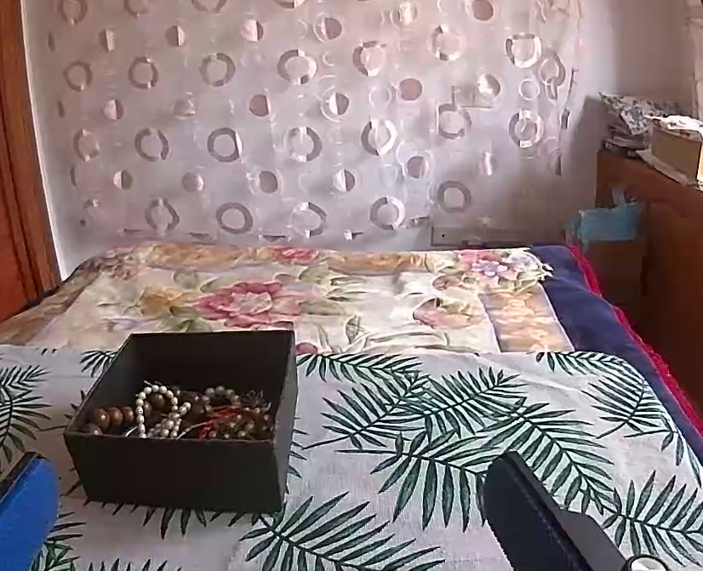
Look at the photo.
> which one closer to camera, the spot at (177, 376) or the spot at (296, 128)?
The nearer one is the spot at (177, 376).
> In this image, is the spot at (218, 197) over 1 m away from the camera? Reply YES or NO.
YES.
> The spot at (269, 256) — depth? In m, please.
It's about 1.52 m away.
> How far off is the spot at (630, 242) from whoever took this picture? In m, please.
1.69 m from the camera.
